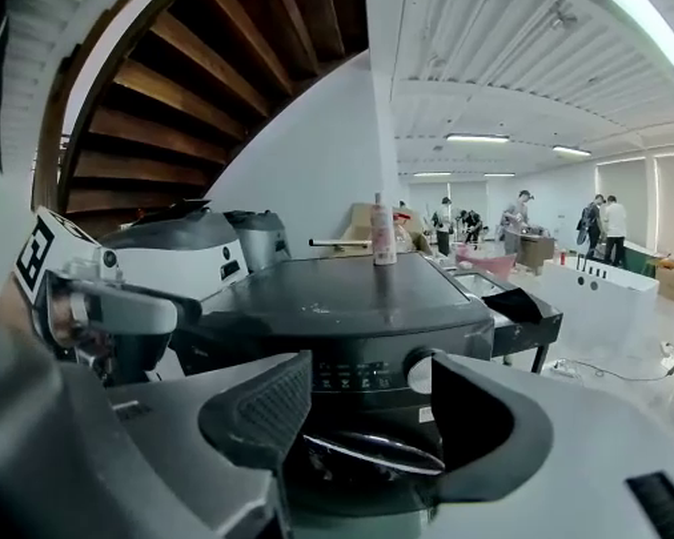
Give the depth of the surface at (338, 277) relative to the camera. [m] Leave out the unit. 0.524
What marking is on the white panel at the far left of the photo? It has a black and white square marker pattern, like a printed tag.
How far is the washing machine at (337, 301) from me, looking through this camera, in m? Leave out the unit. 0.374
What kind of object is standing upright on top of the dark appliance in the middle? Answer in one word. Bottle
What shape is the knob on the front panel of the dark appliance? The knob is round.
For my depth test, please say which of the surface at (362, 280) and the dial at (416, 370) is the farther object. surface at (362, 280)
